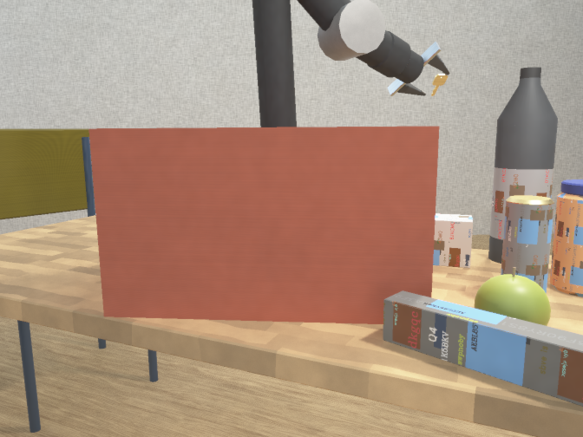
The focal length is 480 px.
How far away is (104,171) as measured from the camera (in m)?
0.546

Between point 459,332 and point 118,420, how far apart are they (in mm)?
1286

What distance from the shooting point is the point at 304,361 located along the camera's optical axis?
18.49 inches

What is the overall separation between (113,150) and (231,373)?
131.9 cm

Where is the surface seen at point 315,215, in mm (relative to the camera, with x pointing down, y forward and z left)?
(-3, 532, -26)

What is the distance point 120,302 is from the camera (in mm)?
572

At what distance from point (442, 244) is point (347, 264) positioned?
0.969 ft

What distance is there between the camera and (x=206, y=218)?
54.4 cm

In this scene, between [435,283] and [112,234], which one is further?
[435,283]

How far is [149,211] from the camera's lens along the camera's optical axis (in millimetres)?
549

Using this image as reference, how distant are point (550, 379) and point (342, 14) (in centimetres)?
61.1

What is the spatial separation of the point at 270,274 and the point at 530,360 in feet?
0.894

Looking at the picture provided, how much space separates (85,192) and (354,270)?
151.9 centimetres

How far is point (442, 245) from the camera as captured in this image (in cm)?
77.3

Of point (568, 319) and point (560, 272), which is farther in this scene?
point (560, 272)

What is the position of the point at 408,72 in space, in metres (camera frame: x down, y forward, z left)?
(-0.270, 0.894, -0.216)

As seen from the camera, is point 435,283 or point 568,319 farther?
point 435,283

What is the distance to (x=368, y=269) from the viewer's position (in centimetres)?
53.7

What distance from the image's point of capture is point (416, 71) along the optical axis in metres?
0.899

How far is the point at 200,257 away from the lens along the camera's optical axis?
1.814 feet

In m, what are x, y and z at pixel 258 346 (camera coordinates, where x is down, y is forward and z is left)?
(0.130, 0.494, 0.033)
